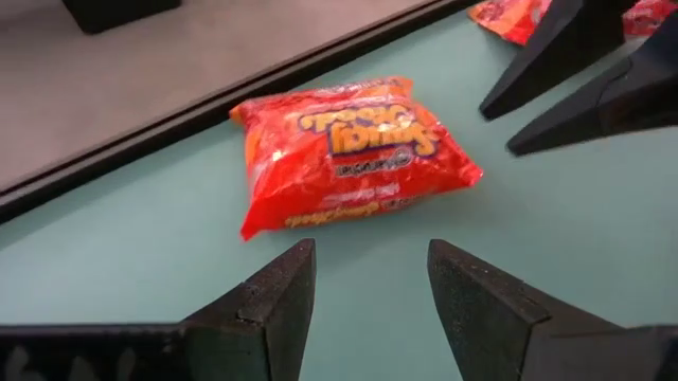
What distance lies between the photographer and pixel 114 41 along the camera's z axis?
82.82 inches

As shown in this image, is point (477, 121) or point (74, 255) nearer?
point (74, 255)

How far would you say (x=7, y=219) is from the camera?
0.772ft

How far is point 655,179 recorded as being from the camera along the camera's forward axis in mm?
239

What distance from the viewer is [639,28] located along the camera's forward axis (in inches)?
11.45

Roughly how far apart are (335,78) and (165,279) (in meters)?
0.217

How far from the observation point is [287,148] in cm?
21.0

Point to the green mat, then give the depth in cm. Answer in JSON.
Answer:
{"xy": [551, 243], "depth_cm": 21.3}

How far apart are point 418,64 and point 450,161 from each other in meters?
0.153

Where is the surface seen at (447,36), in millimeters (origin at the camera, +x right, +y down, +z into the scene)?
(109, -163, 352)

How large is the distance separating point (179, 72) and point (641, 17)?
2049mm

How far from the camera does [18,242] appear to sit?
0.224m

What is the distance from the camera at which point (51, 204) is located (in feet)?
0.791

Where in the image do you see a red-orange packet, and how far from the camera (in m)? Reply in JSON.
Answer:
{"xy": [350, 150], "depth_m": 0.211}

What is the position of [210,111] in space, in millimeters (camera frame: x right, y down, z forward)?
(-105, -66, 274)

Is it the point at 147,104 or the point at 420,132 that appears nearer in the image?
the point at 420,132

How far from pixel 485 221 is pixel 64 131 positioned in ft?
6.679

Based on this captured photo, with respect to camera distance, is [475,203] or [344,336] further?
[475,203]

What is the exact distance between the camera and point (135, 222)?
0.756ft
